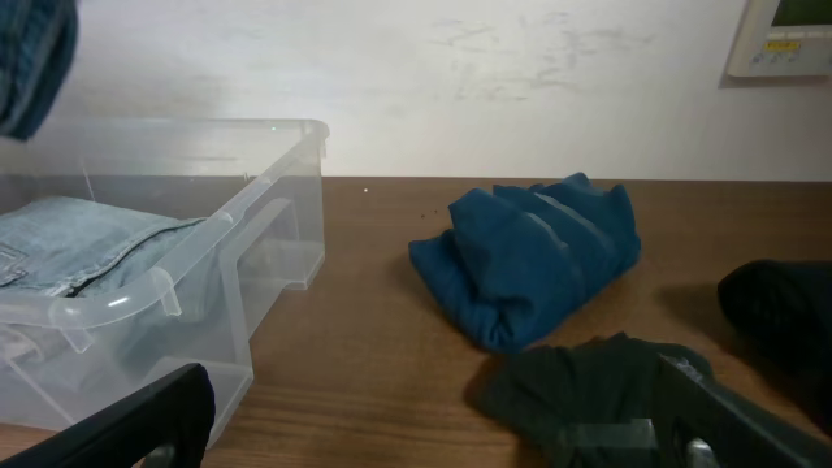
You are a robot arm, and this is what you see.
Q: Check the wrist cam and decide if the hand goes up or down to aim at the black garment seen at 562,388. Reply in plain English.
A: From the wrist cam's viewpoint, getting the tool on the black garment seen at 562,388 means going down.
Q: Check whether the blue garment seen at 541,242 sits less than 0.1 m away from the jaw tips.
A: No
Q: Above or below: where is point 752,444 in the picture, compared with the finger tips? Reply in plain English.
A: Point 752,444 appears below the finger tips in the picture.
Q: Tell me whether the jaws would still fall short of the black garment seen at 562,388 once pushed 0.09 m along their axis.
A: Yes
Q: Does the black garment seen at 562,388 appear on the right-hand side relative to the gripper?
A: Yes
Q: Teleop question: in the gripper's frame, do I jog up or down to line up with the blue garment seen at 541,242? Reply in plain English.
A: For pointing at the blue garment seen at 541,242, the required vertical shift in the gripper's own frame is down.
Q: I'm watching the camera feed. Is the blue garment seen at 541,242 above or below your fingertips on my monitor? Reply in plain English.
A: The blue garment seen at 541,242 appears above the fingertips in the photo.
